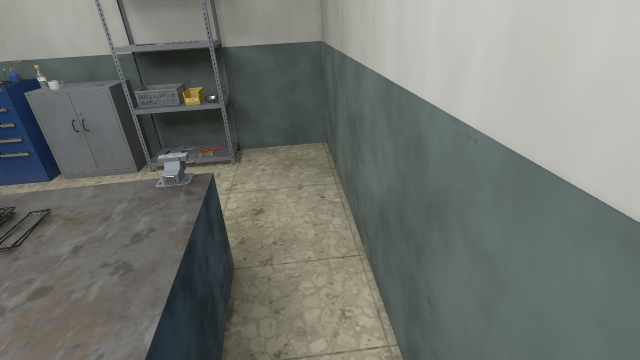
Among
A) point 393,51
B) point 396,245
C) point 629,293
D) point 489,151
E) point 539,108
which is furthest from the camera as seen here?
point 396,245

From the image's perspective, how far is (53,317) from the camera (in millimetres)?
916

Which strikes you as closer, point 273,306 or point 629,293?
point 629,293

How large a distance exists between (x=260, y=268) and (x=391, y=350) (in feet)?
2.99

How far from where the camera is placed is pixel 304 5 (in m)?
3.27

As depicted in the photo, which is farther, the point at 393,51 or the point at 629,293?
the point at 393,51

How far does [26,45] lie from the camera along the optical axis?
124.94 inches

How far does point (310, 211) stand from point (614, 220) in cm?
221.5

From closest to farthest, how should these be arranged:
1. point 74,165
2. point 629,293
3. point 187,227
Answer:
point 629,293 < point 187,227 < point 74,165

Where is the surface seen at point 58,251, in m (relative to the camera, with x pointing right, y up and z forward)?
(-0.971, -0.265, 1.190)

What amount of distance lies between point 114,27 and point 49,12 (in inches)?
22.46

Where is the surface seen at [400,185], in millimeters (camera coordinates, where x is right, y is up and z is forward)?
(311, -21, 1240)

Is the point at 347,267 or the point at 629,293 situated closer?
the point at 629,293

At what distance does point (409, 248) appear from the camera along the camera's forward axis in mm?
1204

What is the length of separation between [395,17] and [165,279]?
117.5cm

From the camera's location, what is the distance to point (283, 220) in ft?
8.11

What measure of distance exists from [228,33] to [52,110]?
1.83 metres

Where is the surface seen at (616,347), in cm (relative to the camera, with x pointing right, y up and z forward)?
(38.6, -21.8, 41.8)

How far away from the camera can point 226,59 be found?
341.7cm

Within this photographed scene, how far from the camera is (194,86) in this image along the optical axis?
350.6 cm

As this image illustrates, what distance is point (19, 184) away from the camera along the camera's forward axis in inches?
130.67

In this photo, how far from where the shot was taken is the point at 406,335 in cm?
134.7

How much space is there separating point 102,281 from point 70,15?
129.79 inches
